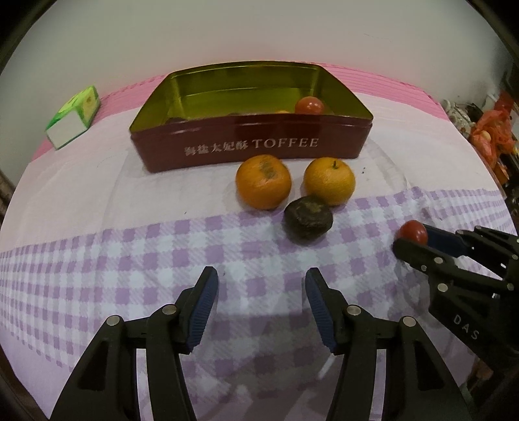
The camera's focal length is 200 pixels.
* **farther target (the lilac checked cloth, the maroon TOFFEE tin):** the maroon TOFFEE tin
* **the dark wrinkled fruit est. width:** 3.5 centimeters
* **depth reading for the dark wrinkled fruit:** 12.8 centimeters
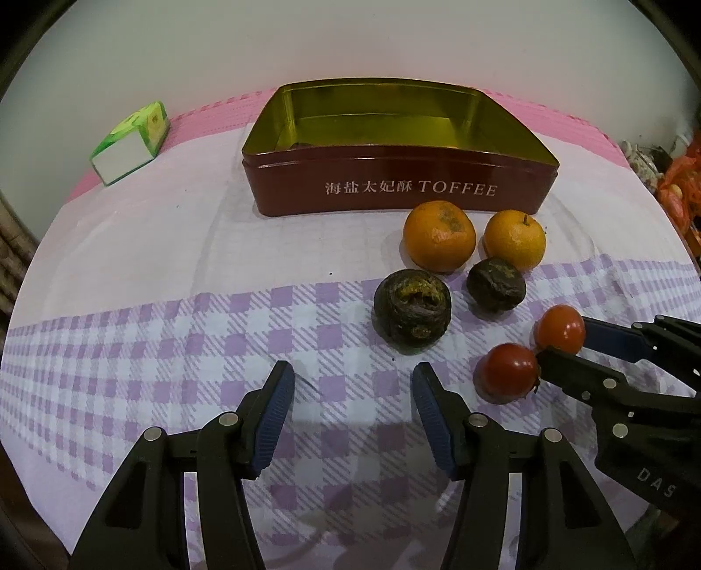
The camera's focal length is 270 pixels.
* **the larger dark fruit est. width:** 3.8 centimeters
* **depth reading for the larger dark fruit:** 11.9 centimeters
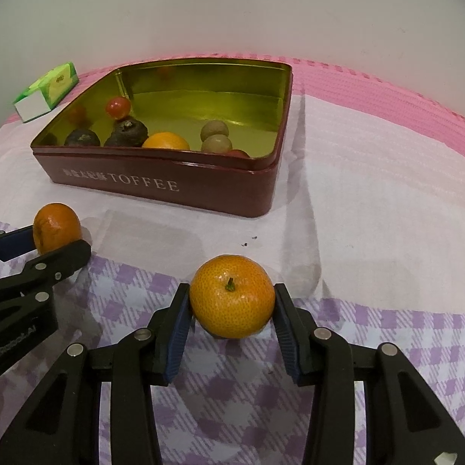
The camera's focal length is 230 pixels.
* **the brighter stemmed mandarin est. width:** 4.0 centimeters
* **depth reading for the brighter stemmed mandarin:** 9.7 centimeters
